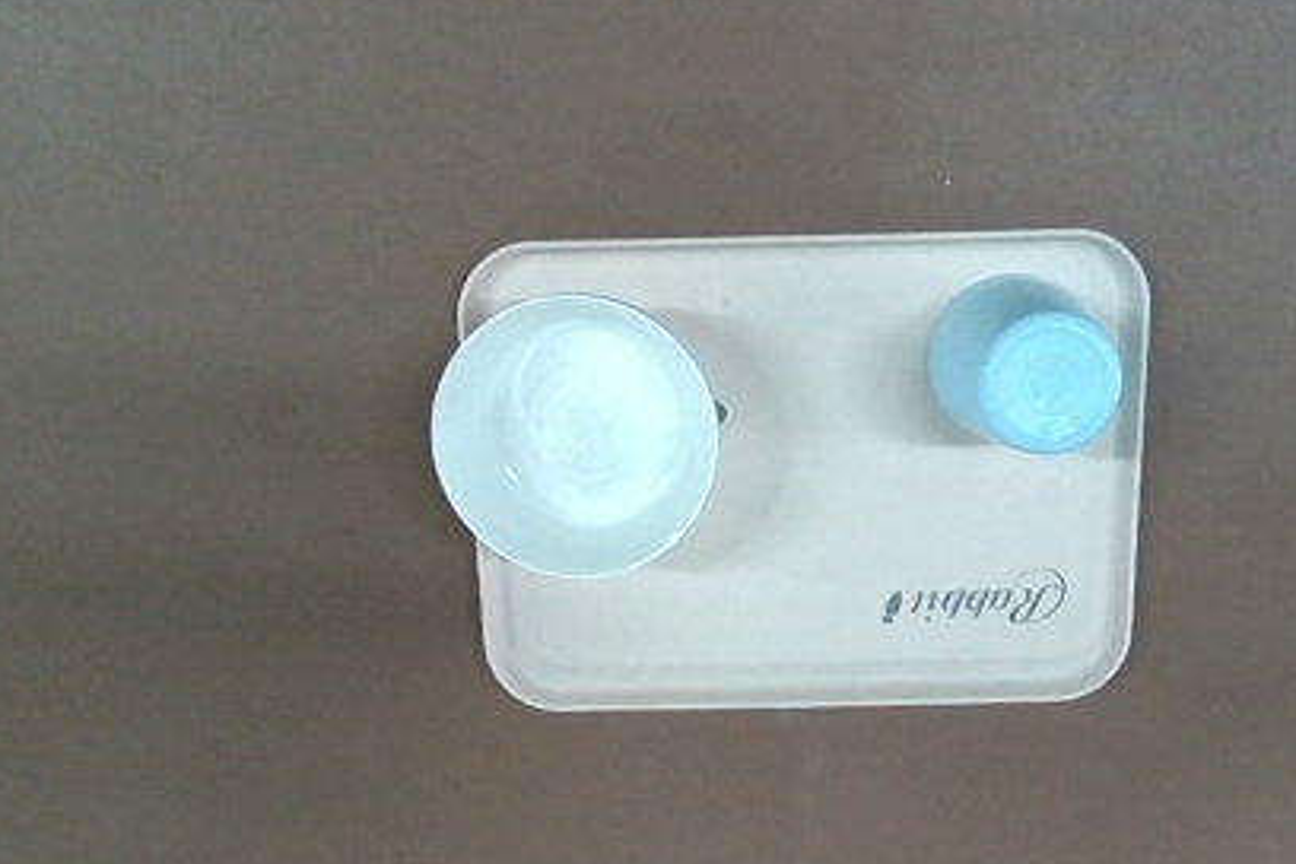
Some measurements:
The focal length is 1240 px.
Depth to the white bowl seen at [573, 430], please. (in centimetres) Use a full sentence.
The white bowl seen at [573, 430] appears at a camera distance of 55.1 centimeters.
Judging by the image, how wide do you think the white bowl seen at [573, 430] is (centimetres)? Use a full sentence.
Side to side, the width of the white bowl seen at [573, 430] is about 12.2 centimeters.
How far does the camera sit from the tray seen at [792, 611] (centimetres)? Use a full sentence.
The distance from the camera to the tray seen at [792, 611] comes out to 58.9 centimeters.
